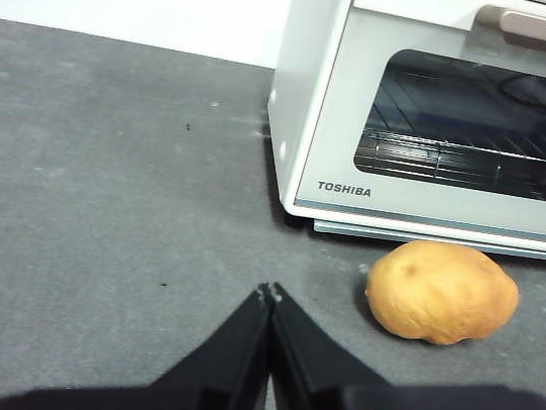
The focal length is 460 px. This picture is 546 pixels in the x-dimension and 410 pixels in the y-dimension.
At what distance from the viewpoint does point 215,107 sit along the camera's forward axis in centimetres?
54.7

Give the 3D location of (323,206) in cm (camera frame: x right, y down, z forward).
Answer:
(3.8, 0.1, 34.6)

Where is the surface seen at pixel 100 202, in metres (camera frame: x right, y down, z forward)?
(-0.131, -0.002, 0.346)

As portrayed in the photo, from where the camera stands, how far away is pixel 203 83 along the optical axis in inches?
23.90

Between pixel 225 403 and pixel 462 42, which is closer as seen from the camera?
pixel 225 403

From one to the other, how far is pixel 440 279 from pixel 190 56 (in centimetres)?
54.3

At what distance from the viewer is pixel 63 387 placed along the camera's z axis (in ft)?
0.727

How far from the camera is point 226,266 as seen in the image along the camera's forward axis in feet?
1.046

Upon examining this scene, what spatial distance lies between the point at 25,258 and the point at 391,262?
0.228m

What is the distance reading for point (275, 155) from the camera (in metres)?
0.404

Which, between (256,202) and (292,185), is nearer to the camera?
(292,185)

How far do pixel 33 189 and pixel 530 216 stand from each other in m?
0.381

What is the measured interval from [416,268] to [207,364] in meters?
0.219

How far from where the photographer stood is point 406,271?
11.07 inches

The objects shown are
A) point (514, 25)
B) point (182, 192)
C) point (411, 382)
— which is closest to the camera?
point (514, 25)

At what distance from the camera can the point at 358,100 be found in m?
0.301

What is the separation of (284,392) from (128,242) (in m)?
0.241

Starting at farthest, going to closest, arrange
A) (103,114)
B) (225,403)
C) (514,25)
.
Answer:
1. (103,114)
2. (514,25)
3. (225,403)

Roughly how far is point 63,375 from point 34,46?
0.499 m

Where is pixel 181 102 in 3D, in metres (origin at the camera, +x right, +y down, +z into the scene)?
(-0.108, -0.120, 0.537)

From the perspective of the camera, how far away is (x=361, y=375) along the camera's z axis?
81 mm

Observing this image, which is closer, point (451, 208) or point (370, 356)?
point (370, 356)

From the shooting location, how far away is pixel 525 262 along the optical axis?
408 mm
